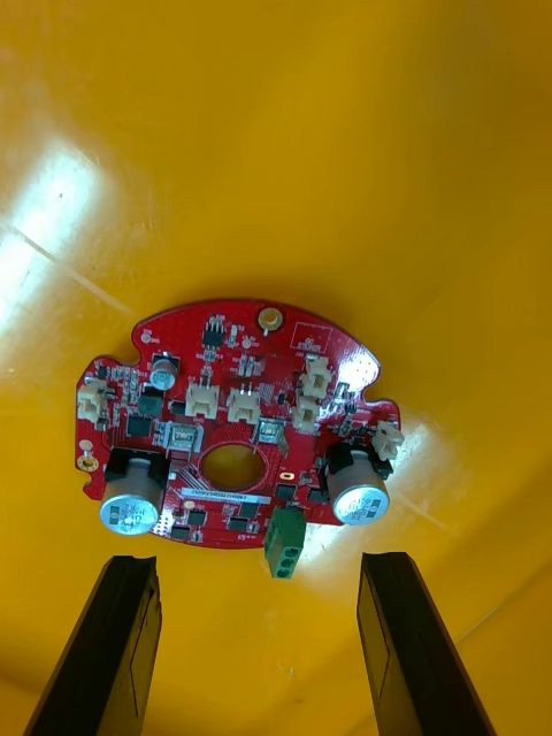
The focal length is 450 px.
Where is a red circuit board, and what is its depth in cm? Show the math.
Position in the image: (244, 357)
Endpoints: (76, 424), (399, 424)
Apparent span = 399 − 76 = 323 px
True span ≈ 9.1 cm
Depth = focal length × true span / apparent span = 450 × 9.1 / 323 = 12.7 cm
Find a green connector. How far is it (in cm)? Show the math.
Position in the image: (284, 541)
Endpoints: (275, 576), (292, 508)
Apparent span = √((292 − 275)² + (576 − 508)²) = 70 px
True span ≈ 2.1 cm
Depth = focal length × true span / apparent span = 450 × 2.1 / 70 = 13.5 cm
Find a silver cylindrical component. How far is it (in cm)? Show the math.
Position in the image: (135, 501)
Endpoints: (124, 533), (143, 459)
Apparent span = √((143 − 124)² + (533 − 459)²) = 76 px
True span ≈ 2.0 cm
Depth = focal length × true span / apparent span = 450 × 2.0 / 76 = 11.8 cm
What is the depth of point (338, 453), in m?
0.130
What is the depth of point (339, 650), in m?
0.180
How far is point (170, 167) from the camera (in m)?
0.112
